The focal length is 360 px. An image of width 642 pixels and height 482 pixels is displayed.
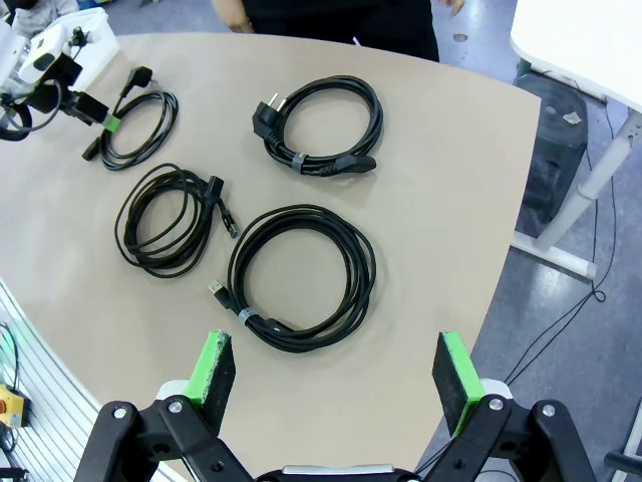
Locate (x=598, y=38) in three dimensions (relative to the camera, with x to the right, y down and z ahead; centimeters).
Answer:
(47.5, -36.5, 41.0)

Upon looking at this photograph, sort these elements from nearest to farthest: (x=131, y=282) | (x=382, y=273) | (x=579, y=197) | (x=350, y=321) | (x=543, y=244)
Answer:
(x=350, y=321) → (x=382, y=273) → (x=131, y=282) → (x=579, y=197) → (x=543, y=244)

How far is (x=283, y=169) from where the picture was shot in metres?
0.425

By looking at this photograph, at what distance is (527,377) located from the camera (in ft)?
3.317

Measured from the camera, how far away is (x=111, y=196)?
0.479 meters

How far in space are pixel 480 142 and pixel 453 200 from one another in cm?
8.8

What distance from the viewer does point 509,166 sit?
1.202 feet

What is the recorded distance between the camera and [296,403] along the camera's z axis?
33.0 cm

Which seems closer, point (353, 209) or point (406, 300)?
point (406, 300)

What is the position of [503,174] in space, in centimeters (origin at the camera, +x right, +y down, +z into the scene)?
(20.3, -8.6, 36.5)

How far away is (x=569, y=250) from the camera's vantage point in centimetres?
111.0

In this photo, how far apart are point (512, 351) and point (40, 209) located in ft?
4.352

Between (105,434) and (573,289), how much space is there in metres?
1.370

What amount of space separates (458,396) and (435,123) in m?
0.375

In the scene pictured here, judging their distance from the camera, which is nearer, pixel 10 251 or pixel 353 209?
pixel 353 209

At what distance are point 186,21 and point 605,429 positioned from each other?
3256 mm

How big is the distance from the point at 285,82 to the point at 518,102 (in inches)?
12.57

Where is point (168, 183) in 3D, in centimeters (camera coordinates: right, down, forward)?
(-20.3, -9.0, 44.5)

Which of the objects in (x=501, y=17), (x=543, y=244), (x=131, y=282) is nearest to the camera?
(x=131, y=282)

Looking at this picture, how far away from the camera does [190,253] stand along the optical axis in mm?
406

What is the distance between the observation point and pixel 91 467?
0.203ft

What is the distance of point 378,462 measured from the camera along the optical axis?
0.971 feet

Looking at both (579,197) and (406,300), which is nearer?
(406,300)
